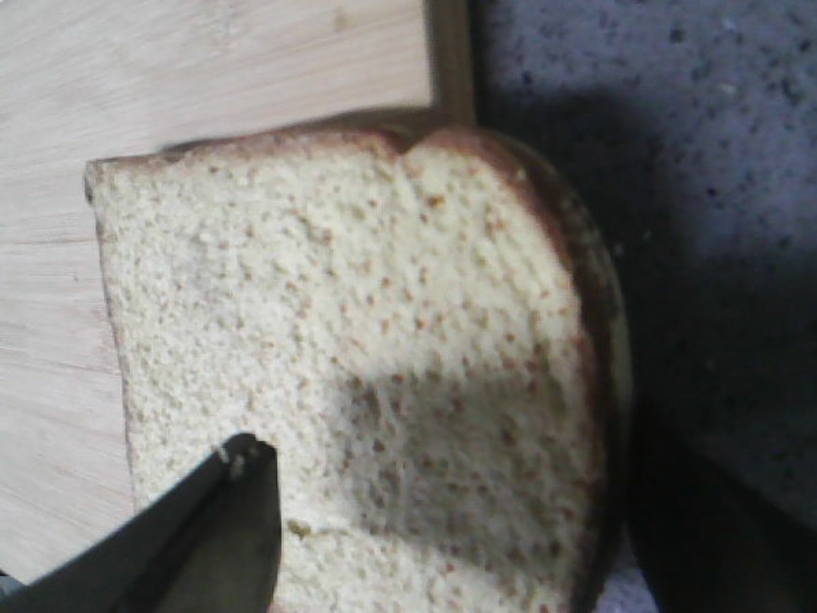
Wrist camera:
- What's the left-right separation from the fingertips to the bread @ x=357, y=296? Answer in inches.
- Left by 0.7 in.
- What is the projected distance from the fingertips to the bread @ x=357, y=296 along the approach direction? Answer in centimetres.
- Approximately 2.3 cm.
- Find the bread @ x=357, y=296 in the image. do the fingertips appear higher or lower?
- Lower.
